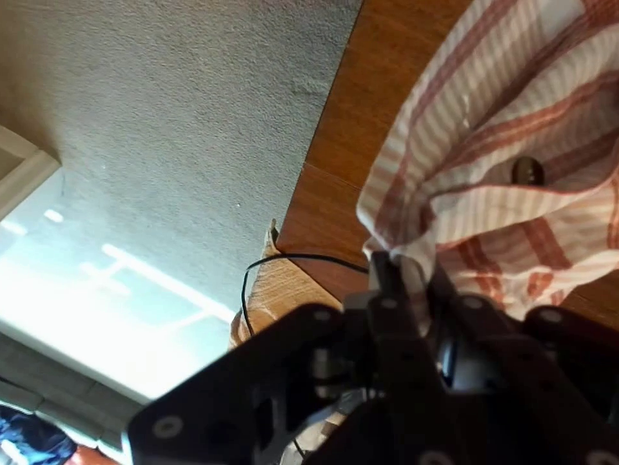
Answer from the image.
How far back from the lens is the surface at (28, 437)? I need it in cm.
413.5 cm
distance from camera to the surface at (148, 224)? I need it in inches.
82.4 in
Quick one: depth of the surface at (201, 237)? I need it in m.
2.007 m
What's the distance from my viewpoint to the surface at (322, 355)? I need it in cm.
11.5 cm
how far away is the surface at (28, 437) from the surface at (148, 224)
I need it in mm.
3234 mm
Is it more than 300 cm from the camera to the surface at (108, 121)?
nope
